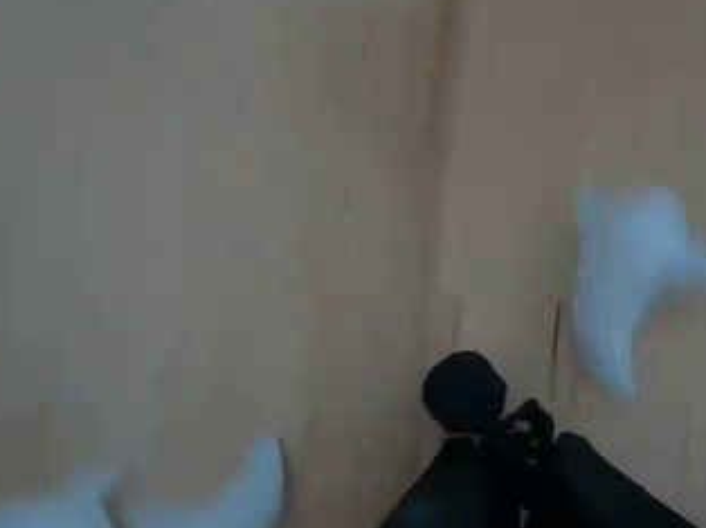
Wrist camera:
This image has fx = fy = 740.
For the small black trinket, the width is 1.2 cm.
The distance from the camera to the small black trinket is 10.6 cm.
